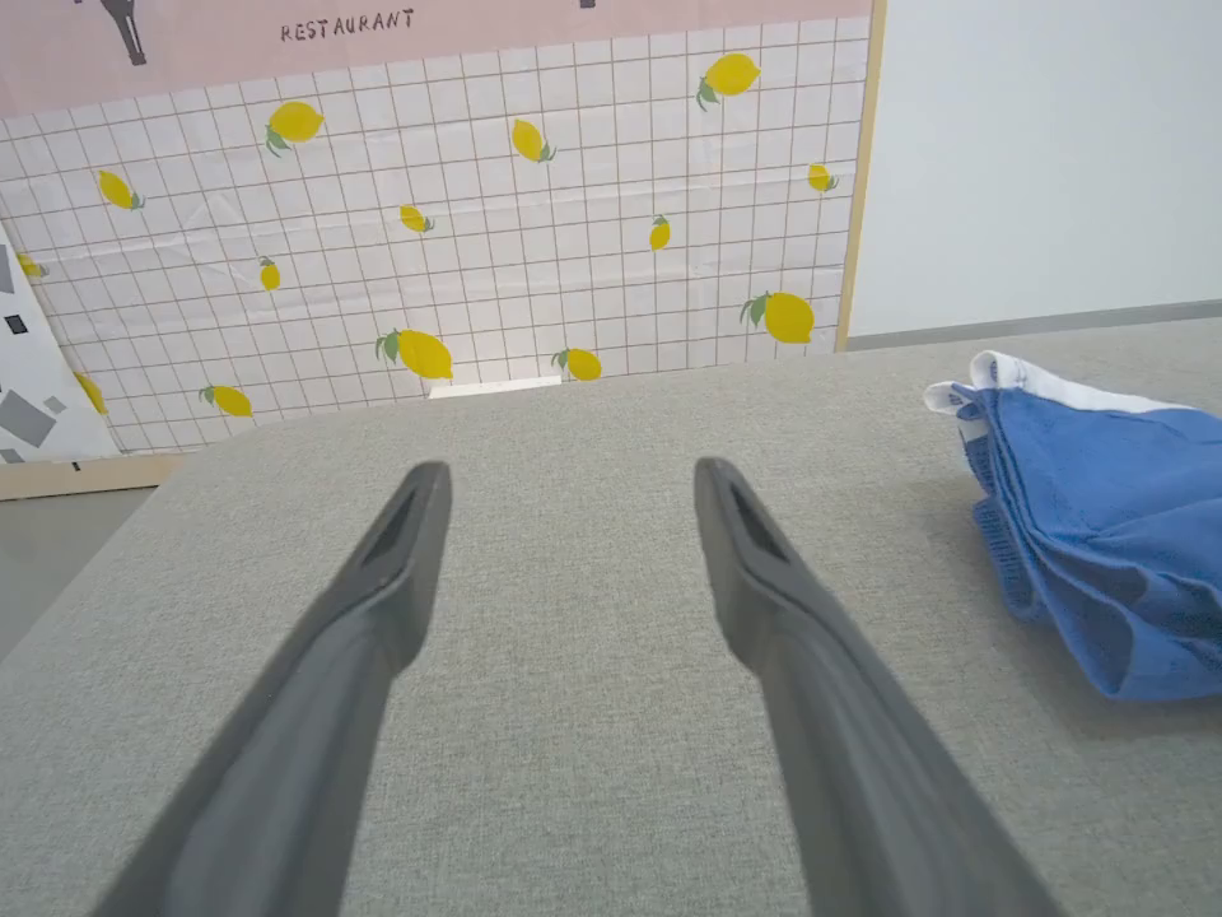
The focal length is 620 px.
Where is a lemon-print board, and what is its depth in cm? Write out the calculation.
Pixel: (360, 218)
Edges: (15, 249), (861, 121)
Apparent span = √((861 - 15)² + (249 - 121)²) = 856 px
Real span ≈ 125.8 cm
Depth = focal length · real span / apparent span = 620 · 125.8 / 856 = 91.1 cm
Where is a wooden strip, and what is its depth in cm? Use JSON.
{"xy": [852, 256], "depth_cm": 94.9}
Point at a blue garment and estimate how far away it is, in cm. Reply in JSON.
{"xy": [1175, 536], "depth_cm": 21.7}
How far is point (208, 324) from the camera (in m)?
0.98
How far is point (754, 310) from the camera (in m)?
0.99
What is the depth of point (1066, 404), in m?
0.27
